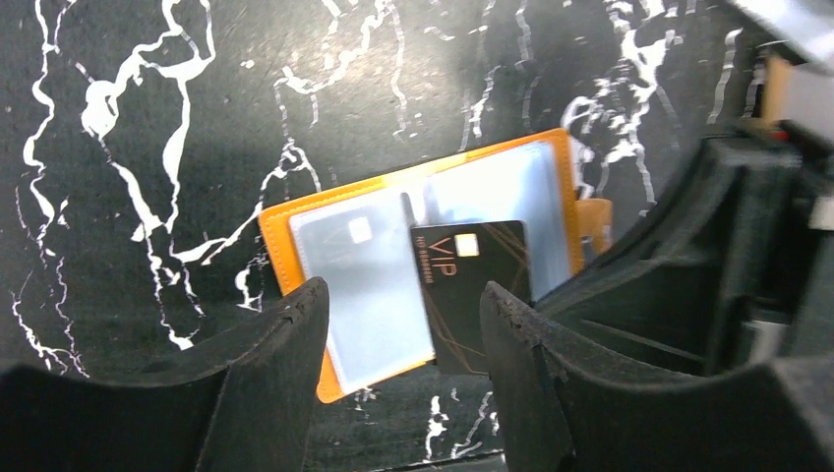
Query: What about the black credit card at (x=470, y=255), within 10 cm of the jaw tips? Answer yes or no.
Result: yes
